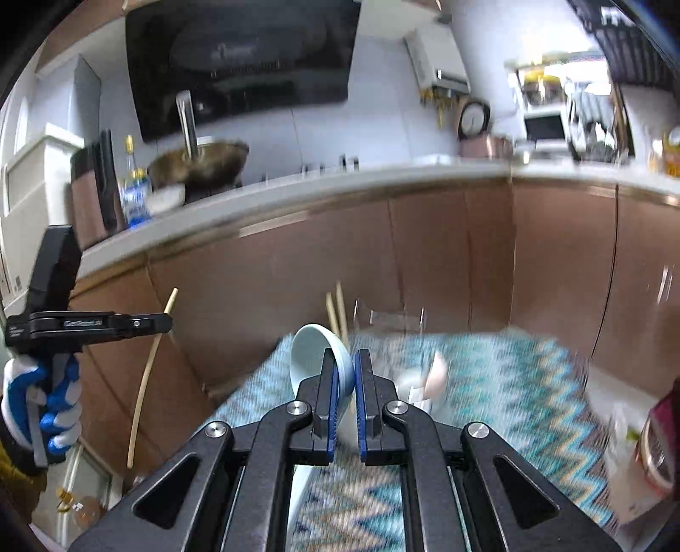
Work out whether the spot at pixel (522,141) or the spot at pixel (510,328) is the more distant one.
A: the spot at pixel (522,141) B: the spot at pixel (510,328)
B
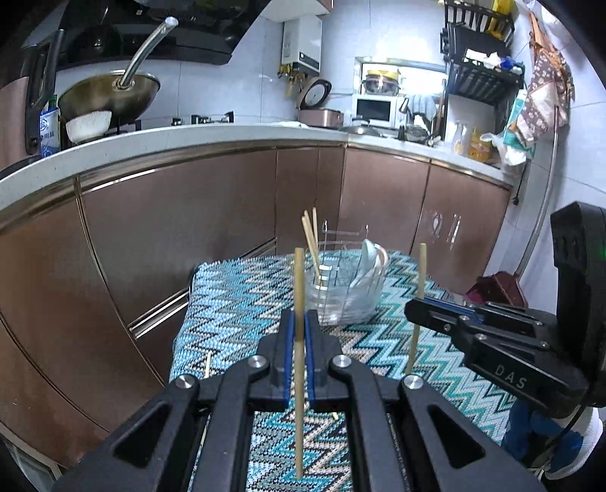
Work out whether the spot at pixel (391,101) or the spot at pixel (207,80) is the more distant one.
A: the spot at pixel (207,80) B: the spot at pixel (391,101)
B
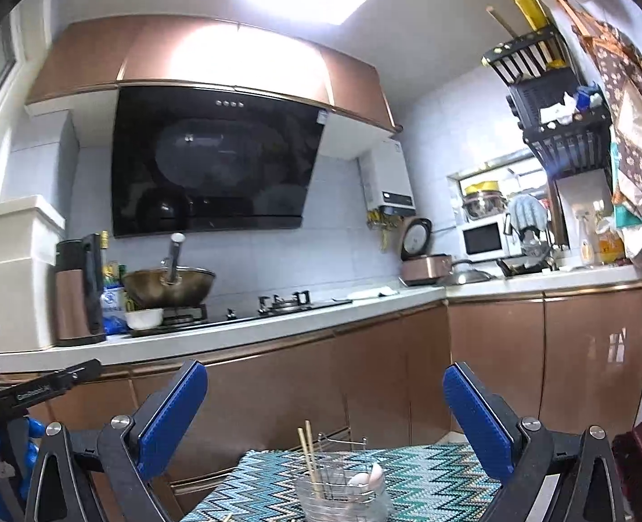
Work out whether the spot at pixel (352,124) or the spot at pixel (324,259) is the more distant one.
A: the spot at pixel (352,124) B: the spot at pixel (324,259)
B
